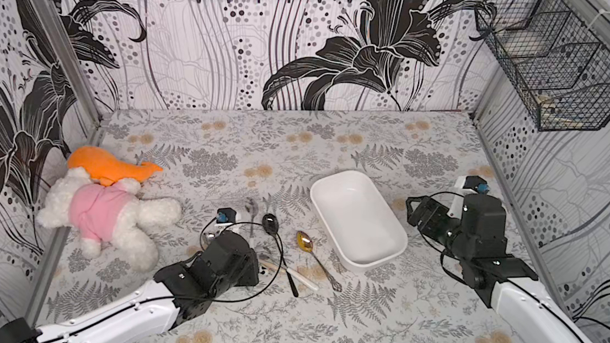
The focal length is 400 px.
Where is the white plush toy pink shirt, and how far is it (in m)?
(99, 198), 0.936 m
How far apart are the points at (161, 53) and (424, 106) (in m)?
0.812
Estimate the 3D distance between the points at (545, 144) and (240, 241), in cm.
81.4
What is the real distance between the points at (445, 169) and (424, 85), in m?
0.266
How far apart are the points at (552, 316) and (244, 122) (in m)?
0.884
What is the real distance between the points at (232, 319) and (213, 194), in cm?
32.5
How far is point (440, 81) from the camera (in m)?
1.196
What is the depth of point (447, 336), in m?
0.827
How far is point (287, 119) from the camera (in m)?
1.233
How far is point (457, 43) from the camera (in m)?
1.098
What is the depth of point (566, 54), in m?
0.919
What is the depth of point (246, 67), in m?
1.153
